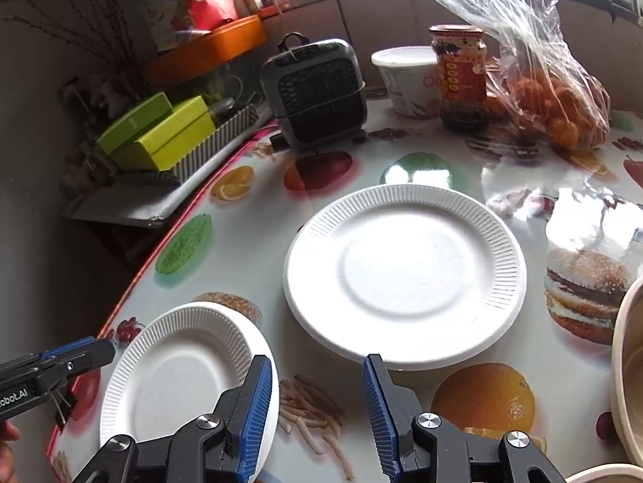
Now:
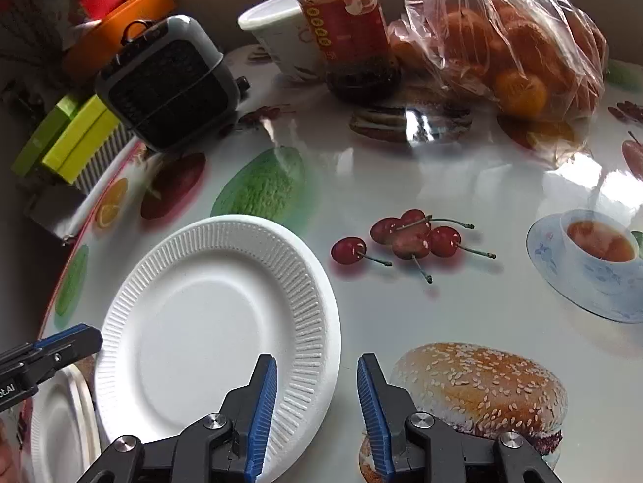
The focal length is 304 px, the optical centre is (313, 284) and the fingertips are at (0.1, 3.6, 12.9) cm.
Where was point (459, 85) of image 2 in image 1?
[531, 125]
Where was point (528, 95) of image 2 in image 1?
[570, 133]
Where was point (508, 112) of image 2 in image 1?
[560, 143]
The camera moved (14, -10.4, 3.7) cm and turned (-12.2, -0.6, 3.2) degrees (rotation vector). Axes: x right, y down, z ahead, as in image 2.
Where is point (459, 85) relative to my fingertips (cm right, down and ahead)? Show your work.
In image 1: (531, 125)
Lens distortion: too large to triangulate
Depth by eye ≈ 16.5 cm
Right of the camera ≈ 10.5 cm
Down from the camera ≈ -14.3 cm
From the fingertips = (right, down, depth) − fingertips = (10.5, -14.3, 16.5) − (0.1, 3.6, 12.9) = (10.4, -17.9, 3.6) cm
Between the fingers? no
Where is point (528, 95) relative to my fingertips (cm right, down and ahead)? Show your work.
In image 1: (570, 133)
Lens distortion: too large to triangulate
Depth by eye ≈ 13.9 cm
Right of the camera ≈ 14.8 cm
Down from the camera ≈ -13.0 cm
From the fingertips = (right, down, depth) − fingertips = (14.8, -13.0, 13.9) − (0.1, 3.6, 12.9) = (14.7, -16.6, 1.0) cm
Between the fingers? no
